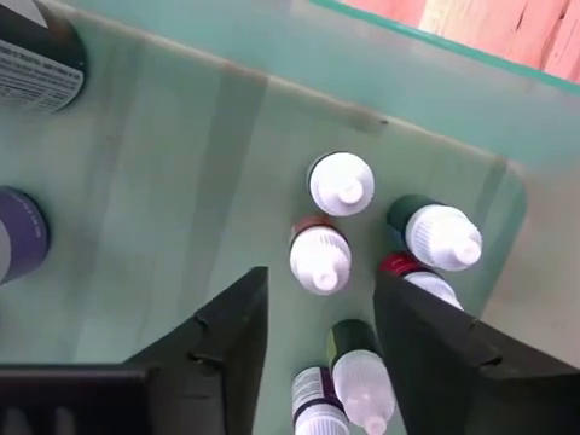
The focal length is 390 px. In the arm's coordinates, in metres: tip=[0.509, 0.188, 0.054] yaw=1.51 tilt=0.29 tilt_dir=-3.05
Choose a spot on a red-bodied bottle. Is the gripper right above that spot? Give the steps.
Red-bodied bottle: at (319, 256)
Spot straight below the gripper: (329, 289)
Gap right in the image ≈ -0.003 m
Gap up in the image ≈ 0.010 m
Image right, in the arm's axes = (cos(yaw), sin(yaw)) = (cos(1.51), sin(1.51)) = (0.061, 0.998)
Image up, in the arm's axes = (-sin(yaw), cos(yaw)) = (-0.998, 0.061)
Move = gap right × image right + gap up × image up = -0.003 × (0.061, 0.998) + 0.010 × (-0.998, 0.061) = (-0.010, -0.002) m
Target = tip + move = (0.509, 0.188) + (-0.010, -0.002) = (0.499, 0.186) m
Length of the move = √((-0.010)² + (-0.002)²) = 0.010 m
Lined up (within 0.02 m)? 0.010 < 0.02, so yes
